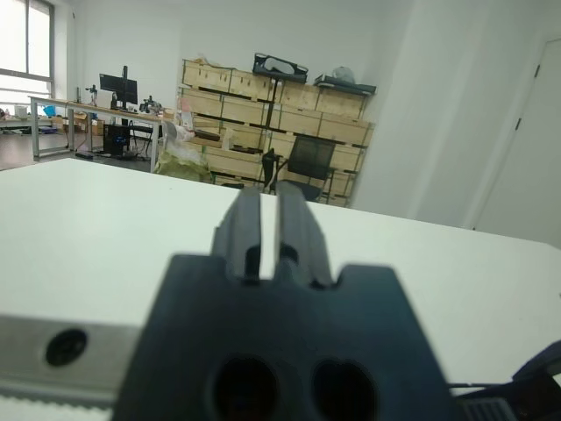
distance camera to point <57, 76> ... 421 centimeters
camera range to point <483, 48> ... 202 centimeters
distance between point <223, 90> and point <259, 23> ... 87 centimeters
